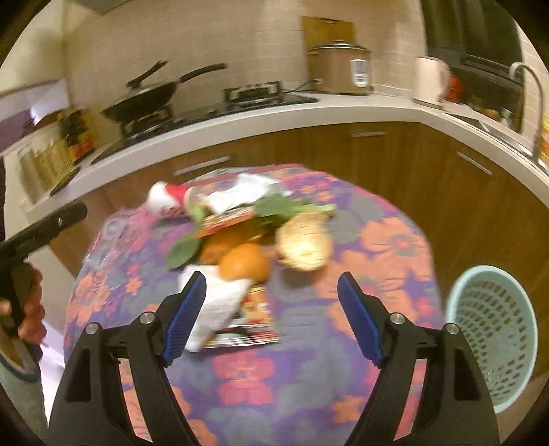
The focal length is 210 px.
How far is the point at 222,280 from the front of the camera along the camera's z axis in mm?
206

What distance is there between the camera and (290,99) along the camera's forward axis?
1.889 feet

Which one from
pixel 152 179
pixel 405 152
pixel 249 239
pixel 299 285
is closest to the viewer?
pixel 299 285

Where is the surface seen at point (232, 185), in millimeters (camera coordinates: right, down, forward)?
(-84, -76, 418)

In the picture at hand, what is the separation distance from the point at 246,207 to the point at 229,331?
0.590 ft

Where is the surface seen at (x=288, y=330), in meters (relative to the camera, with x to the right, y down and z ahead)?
(0.014, 0.105, 0.186)

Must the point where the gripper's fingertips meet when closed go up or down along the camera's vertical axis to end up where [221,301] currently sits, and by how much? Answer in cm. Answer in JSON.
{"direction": "down", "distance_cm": 3.5}

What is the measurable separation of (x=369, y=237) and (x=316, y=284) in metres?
0.100

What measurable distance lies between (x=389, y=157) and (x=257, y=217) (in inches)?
24.86

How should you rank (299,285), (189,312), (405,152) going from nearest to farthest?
(189,312)
(299,285)
(405,152)

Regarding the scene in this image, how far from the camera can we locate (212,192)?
408 mm

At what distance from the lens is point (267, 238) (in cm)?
28.7

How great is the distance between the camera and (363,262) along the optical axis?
23.3cm

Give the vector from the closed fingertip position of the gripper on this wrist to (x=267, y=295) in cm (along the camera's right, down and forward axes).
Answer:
(-0.9, 4.3, 9.1)

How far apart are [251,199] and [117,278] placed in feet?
0.839

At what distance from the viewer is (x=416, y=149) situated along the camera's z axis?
0.638m

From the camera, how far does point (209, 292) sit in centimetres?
18.8

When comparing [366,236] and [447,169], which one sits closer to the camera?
[366,236]

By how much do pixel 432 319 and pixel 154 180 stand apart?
0.609m

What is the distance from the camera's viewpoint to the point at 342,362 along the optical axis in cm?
15.2

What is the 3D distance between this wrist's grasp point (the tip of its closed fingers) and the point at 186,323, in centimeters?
6.3

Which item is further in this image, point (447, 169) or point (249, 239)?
point (447, 169)

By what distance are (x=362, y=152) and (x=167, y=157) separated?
56.8 cm

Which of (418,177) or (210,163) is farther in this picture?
(418,177)

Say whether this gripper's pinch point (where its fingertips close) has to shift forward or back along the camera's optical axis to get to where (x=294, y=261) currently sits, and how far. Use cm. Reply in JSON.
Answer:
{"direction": "forward", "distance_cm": 8.8}

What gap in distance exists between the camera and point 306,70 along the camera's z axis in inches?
34.87

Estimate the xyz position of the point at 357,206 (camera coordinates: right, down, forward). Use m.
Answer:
(0.131, -0.026, 0.312)
